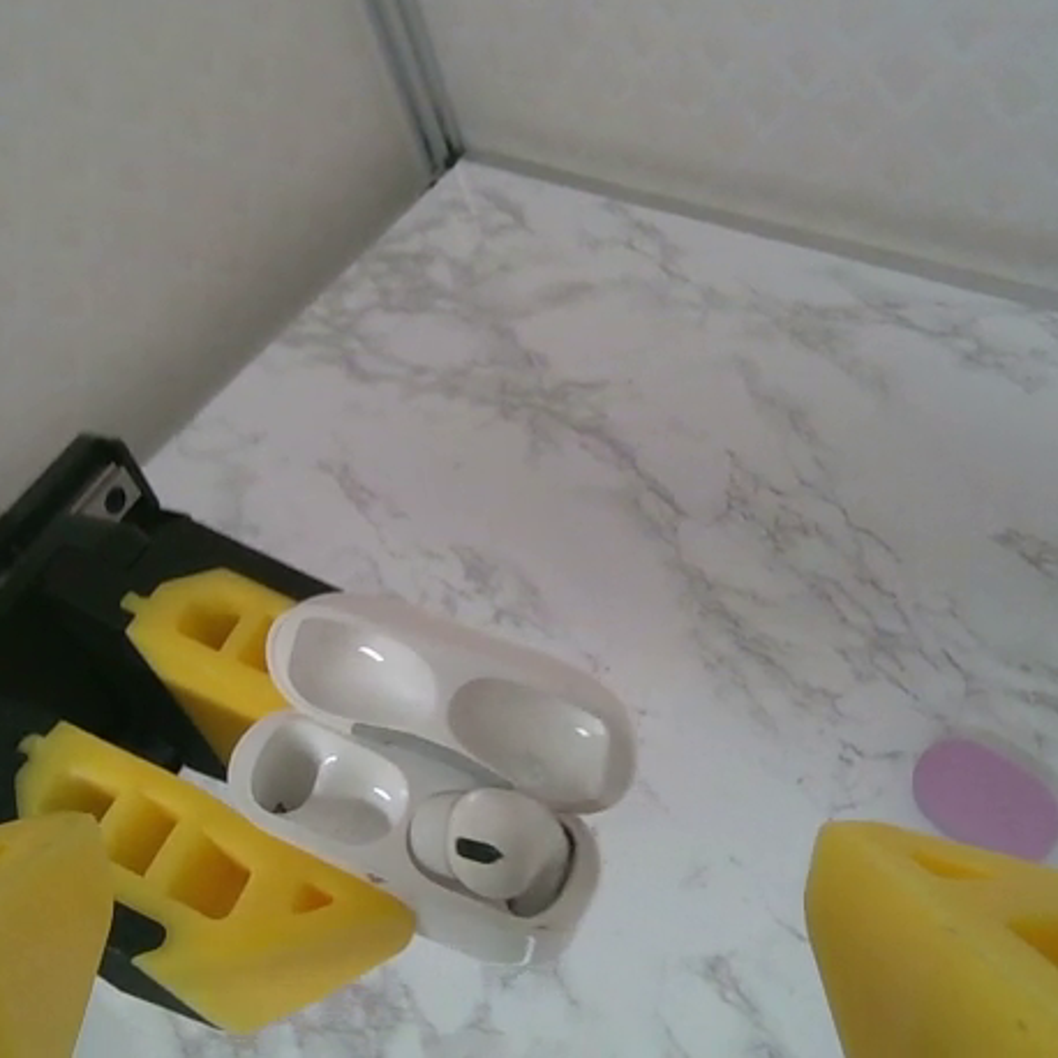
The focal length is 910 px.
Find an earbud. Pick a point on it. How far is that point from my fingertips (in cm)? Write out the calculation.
Where the fingertips would meet: at (466, 846), depth ≈ 9.4 cm
Earbud: at (495, 839), depth ≈ 13.0 cm
Forward = object depth − fingertip depth = 13.0 − 9.4 = 3.6 cm
Right of the fingertips ≈ 0.5 cm
Down from the fingertips ≈ 1.3 cm
Distance = √(forward² + right² + down²) = √(3.6² + 0.5² + 1.3²) = 3.9 cm
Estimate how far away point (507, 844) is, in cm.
13.0
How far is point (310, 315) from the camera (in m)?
0.782
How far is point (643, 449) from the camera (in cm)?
59.2
